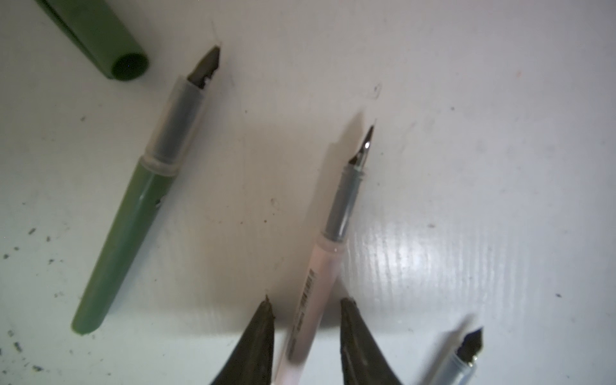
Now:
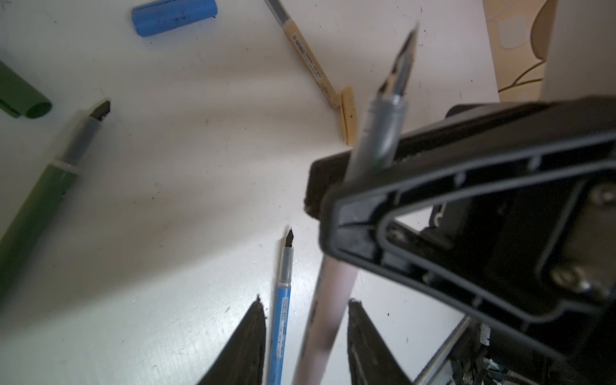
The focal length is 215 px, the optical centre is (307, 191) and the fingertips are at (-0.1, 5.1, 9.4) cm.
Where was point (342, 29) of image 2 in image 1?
out of view
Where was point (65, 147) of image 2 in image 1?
[156, 135]
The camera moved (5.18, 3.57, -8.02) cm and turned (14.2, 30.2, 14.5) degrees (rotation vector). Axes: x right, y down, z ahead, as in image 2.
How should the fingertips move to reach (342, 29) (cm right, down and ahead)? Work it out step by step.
Same point in image 1: out of view, so can't triangulate
Depth ≈ 23.6 cm
Right of the camera ≈ 3.9 cm
Down from the camera ≈ -16.7 cm
Offset = (right, down, depth) - fingertips = (3.9, -16.7, 23.6) - (-0.1, 5.1, 9.4) = (4.0, -21.8, 14.2) cm
Would the fingertips close on that exact spot? no
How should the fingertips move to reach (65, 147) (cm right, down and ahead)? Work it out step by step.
Same point in image 1: (156, 135)
Lens distortion: small
Corrected for the turn = (156, 135) rotated by (-14.2, -30.2, -14.5) degrees = (-166, 264)
Parallax in x = -166 - 65 = -231 px
Pixels from centre = -166 - 307 = -473 px
Depth = (focal length × move right - pixels from centre × move ahead) / parallax = (215 × 5.18 - (-473) × (-8.02)) / (-231) = (1113.7 - 3793.46) / (-231) = -2679.76 / (-231) = 11.6 cm
Right of the camera = (x - centre x) × depth / focal length = (65 - 307) × 11.6 / 215 = -13.1 cm
Down from the camera = (y - centre y) × depth / focal length = (147 - 191) × 11.6 / 215 = -2.4 cm
Offset = (right, down, depth) - fingertips = (-13.1, -2.4, 11.6) - (-0.1, 5.1, 9.4) = (-13.0, -7.5, 2.2) cm
Would the fingertips close on that exact spot? no
